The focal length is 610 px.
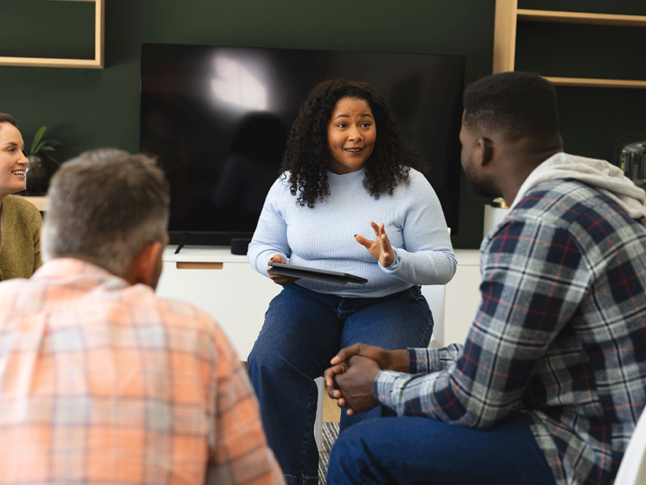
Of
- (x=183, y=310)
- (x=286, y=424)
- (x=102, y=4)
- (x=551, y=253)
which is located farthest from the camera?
(x=102, y=4)

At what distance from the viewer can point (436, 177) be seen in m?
3.08

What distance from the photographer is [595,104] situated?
3.28 meters

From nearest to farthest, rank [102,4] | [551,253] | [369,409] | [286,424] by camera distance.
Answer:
[551,253] → [369,409] → [286,424] → [102,4]

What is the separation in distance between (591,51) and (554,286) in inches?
111

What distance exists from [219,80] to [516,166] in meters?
2.16

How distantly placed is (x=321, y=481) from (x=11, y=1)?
270cm

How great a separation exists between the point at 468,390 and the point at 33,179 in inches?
101

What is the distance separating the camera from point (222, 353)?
66 centimetres

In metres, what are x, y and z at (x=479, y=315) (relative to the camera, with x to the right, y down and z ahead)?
(0.24, 0.11, 0.94)

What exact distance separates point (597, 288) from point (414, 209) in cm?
93

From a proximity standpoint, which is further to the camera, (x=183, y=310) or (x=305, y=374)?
(x=305, y=374)

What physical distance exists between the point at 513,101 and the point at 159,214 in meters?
0.66

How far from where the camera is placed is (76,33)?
9.98 feet

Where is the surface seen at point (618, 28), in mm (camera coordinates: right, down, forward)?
(1557, -1125, 3234)

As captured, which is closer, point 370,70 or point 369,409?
point 369,409

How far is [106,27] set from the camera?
304 centimetres

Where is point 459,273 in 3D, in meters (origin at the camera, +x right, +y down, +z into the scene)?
(0.64, 0.15, 2.86)

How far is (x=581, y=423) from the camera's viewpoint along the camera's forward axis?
0.94 m

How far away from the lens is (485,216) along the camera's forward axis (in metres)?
3.31

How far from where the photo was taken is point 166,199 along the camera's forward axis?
74 cm

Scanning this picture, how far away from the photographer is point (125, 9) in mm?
3036

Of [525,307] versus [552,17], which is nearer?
[525,307]
